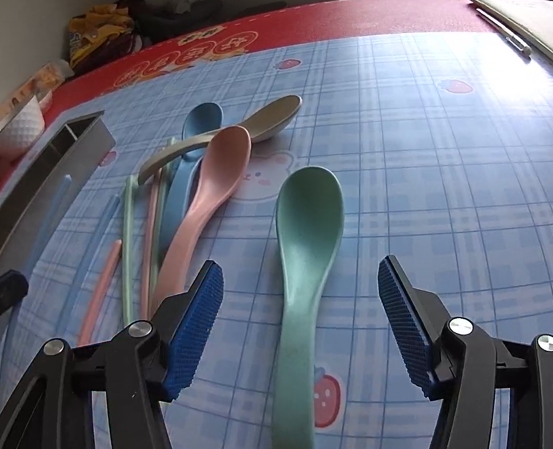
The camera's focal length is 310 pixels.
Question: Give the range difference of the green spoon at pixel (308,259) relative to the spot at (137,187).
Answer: -9.7 cm.

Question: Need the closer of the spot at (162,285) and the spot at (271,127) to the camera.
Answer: The spot at (162,285).

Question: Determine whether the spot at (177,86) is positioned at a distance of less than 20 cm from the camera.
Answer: Nope.

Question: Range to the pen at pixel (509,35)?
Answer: 23.7 cm.

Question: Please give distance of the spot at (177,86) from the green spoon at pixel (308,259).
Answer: 32.0 cm.

